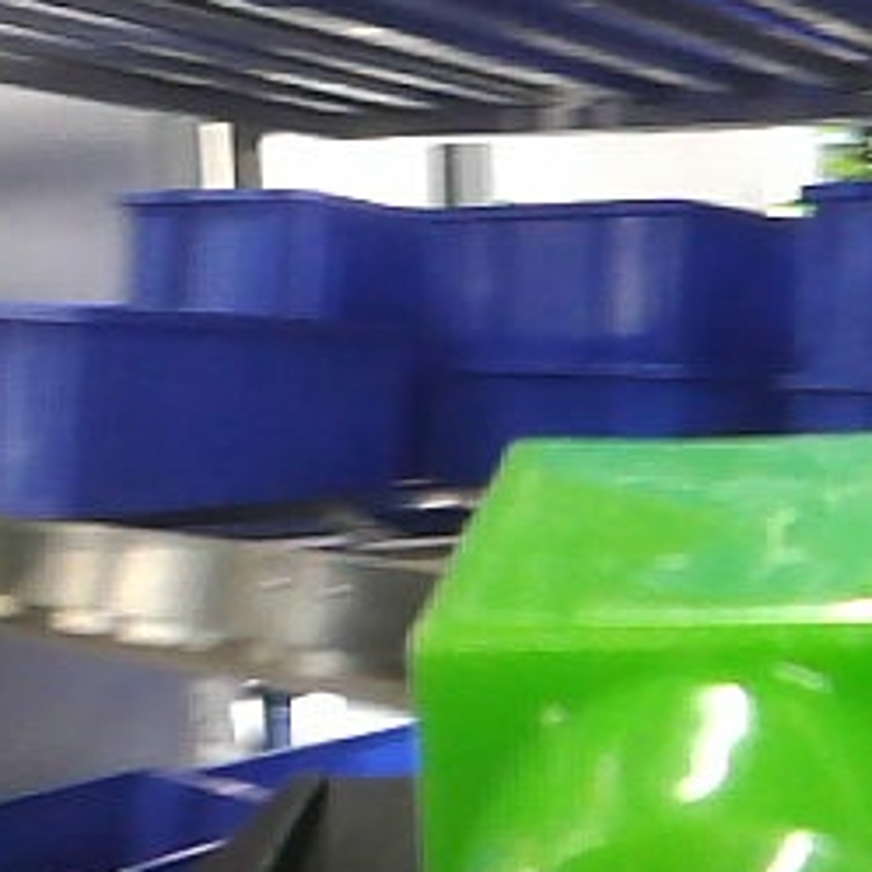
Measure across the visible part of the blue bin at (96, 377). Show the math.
True size ≈ 17.3 cm
Edge pixels: (93, 511), (99, 304)
Apparent size = √((99 - 93)² + (511 - 304)²) = 207 px
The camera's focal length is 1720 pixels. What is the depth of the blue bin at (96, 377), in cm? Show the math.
Depth = focal length · true size / apparent size = 1720 · 17.3 / 207 = 143.7 cm
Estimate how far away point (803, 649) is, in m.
0.093
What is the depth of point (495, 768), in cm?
9.4
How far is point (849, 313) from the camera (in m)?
1.397
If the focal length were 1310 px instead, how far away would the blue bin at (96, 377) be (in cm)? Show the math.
Depth = focal length · true size / apparent size = 1310 · 17.3 / 207 = 109.5 cm
